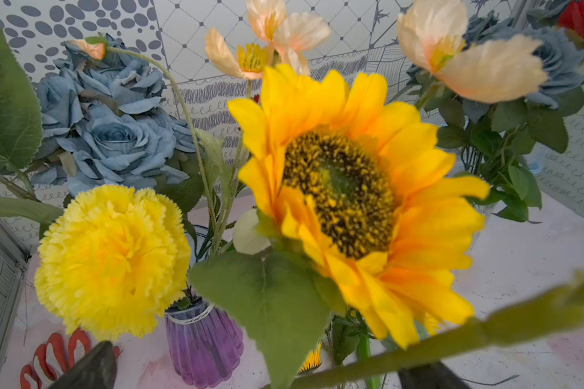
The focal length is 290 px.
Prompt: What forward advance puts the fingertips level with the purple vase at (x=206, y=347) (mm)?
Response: About 169 mm

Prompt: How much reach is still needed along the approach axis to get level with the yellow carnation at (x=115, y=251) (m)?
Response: About 0.058 m

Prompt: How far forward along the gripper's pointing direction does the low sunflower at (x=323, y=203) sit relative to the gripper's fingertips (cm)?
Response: About 2.7 cm

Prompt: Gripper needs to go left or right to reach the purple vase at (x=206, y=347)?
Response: Left

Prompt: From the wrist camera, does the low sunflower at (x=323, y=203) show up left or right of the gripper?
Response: Right

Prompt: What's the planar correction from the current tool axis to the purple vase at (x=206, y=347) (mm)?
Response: 60 mm to the left, then 223 mm down

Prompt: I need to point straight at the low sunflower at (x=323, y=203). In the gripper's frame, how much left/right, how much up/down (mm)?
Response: 24 mm to the right, then 39 mm up

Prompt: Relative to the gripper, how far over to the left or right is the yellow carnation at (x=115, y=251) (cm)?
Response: 7.3 cm to the left

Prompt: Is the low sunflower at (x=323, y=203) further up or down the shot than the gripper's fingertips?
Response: Up

